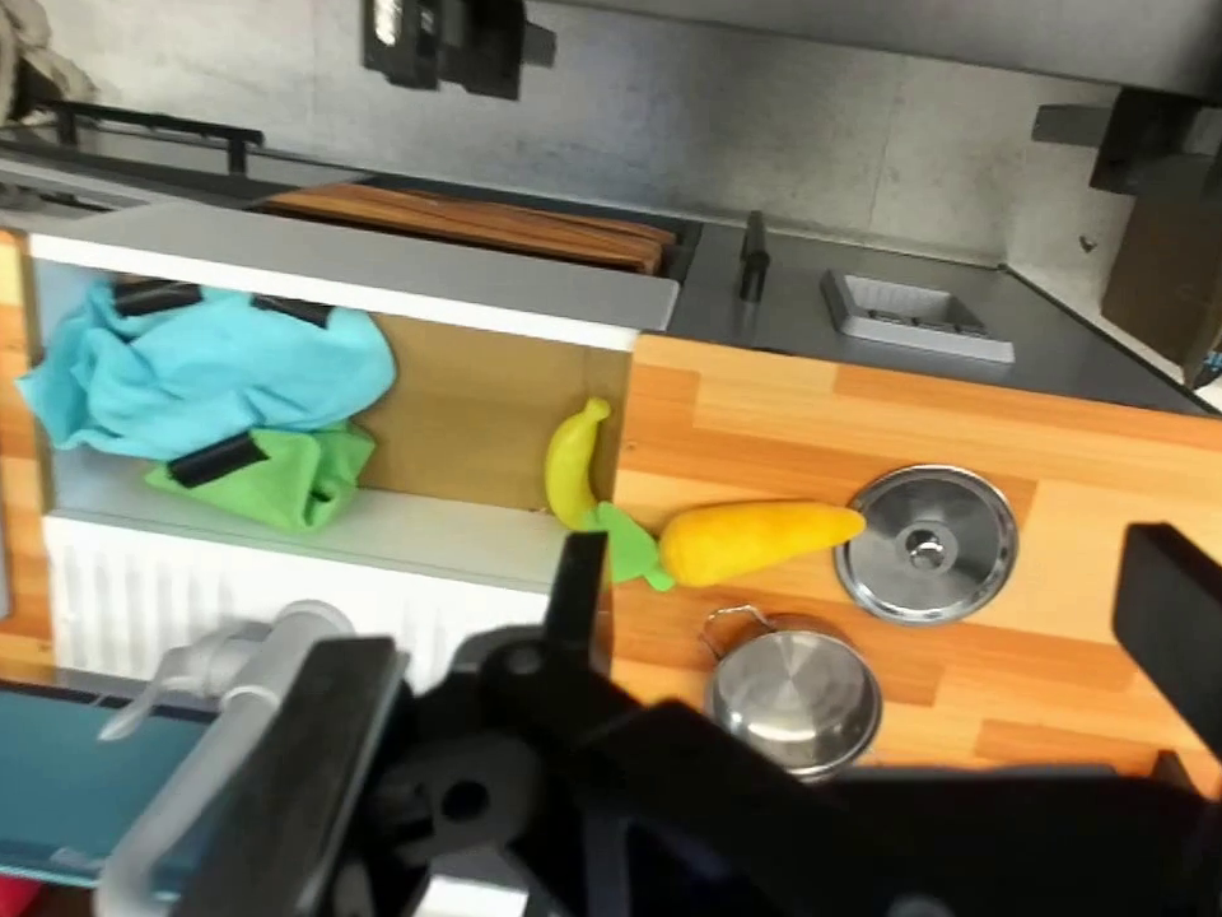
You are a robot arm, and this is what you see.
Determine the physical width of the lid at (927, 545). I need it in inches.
Probably around 3.3 in.
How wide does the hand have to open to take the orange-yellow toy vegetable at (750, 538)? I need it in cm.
Best guess: 3.4 cm.
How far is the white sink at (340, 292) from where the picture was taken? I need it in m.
Its depth is about 0.536 m.
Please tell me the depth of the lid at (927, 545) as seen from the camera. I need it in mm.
Approximately 515 mm.
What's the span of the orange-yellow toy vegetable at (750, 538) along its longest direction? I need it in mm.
Maybe 106 mm.
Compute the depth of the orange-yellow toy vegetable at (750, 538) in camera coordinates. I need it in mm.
486 mm or so.
